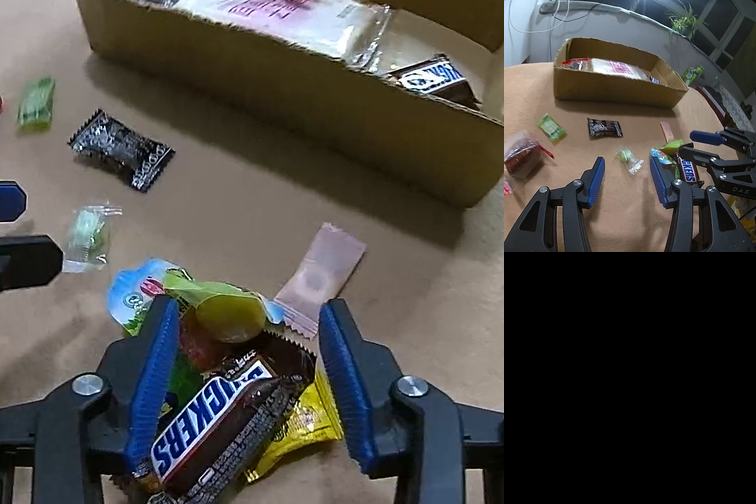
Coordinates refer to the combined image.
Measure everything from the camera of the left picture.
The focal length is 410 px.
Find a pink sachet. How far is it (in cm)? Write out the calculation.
Location: (322, 273)
Edges: (301, 261), (343, 288)
Size in the image = sqrt((343 - 301)^2 + (288 - 261)^2) = 50 px
True size: about 2.1 cm
Distance = focal length * true size / size in the image = 410 * 2.1 / 50 = 17.2 cm
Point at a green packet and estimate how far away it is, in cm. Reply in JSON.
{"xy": [37, 104], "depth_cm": 22.3}
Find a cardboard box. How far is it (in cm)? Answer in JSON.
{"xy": [309, 104], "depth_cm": 18.2}
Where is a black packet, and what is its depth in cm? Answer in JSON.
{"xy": [120, 147], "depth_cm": 19.7}
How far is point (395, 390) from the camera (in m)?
0.074
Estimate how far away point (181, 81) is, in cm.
22.3
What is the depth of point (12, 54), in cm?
25.9
